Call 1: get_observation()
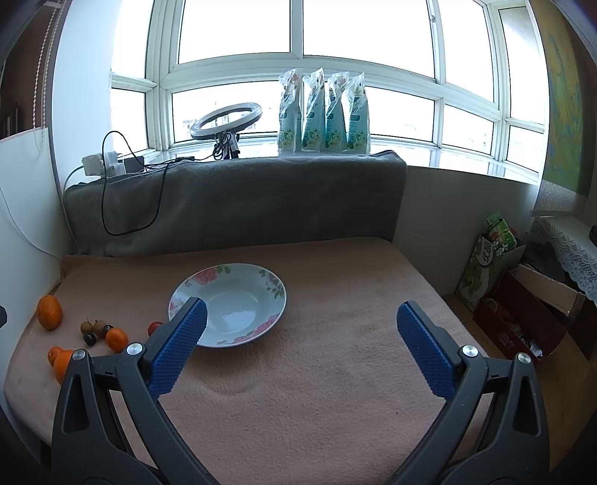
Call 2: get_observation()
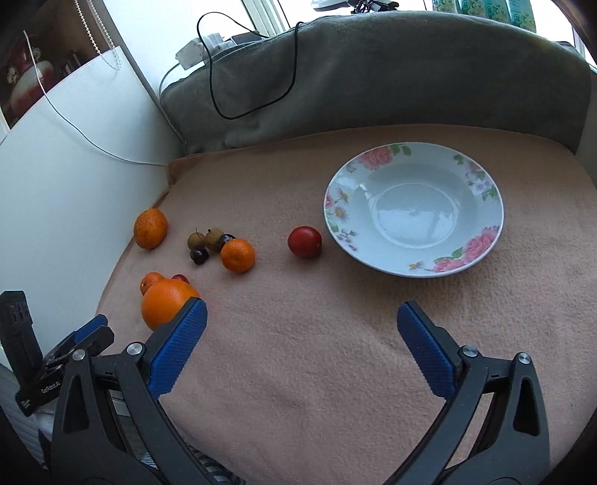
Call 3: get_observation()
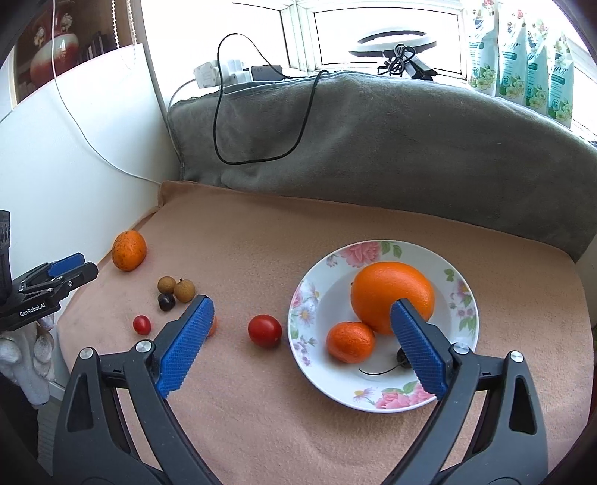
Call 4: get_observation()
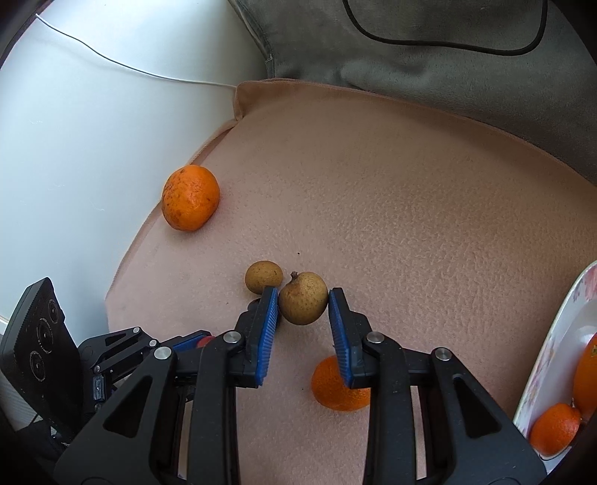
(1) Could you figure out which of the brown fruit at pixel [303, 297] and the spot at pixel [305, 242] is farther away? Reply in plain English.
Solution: Seen from the camera, of the brown fruit at pixel [303, 297] and the spot at pixel [305, 242] the further one is the spot at pixel [305, 242].
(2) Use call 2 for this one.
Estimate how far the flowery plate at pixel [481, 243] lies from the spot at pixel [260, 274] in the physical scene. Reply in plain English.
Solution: The straight-line distance between the spot at pixel [260, 274] and the flowery plate at pixel [481, 243] is 21.1 centimeters.
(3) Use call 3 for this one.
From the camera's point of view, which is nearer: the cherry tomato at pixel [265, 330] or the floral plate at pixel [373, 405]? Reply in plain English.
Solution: Between the cherry tomato at pixel [265, 330] and the floral plate at pixel [373, 405], the one closer to the camera is the floral plate.
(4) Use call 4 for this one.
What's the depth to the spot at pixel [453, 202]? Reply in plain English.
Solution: The spot at pixel [453, 202] sits 13.9 centimeters from the camera.
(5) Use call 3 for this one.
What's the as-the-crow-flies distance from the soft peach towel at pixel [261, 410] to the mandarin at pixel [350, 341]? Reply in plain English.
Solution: The soft peach towel at pixel [261, 410] and the mandarin at pixel [350, 341] are 10.0 centimeters apart.
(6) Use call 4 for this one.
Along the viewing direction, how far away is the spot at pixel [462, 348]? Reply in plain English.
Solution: The scene depth at the spot at pixel [462, 348] is 9.9 centimeters.
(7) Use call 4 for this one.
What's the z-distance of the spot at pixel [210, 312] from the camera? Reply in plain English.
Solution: The camera sees the spot at pixel [210, 312] at a depth of 17.7 centimeters.
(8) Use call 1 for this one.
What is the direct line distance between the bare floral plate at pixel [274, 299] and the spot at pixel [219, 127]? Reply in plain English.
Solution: Between the bare floral plate at pixel [274, 299] and the spot at pixel [219, 127], the distance is 51.5 centimeters.
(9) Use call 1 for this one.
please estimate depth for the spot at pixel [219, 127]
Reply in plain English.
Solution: The spot at pixel [219, 127] lies at roughly 58.1 centimeters from the camera.
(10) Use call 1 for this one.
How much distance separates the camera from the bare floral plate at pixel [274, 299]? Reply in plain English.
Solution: The bare floral plate at pixel [274, 299] sits 32.6 centimeters from the camera.
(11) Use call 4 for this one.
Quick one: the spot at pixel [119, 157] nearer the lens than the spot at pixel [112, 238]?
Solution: Yes
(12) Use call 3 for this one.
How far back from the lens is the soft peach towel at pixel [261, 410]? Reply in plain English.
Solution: The soft peach towel at pixel [261, 410] appears at a camera distance of 15.4 centimeters.
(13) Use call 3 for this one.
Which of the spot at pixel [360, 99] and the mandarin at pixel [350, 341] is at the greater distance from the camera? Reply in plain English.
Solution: Of the two, the spot at pixel [360, 99] and the mandarin at pixel [350, 341], the farther is the spot at pixel [360, 99].
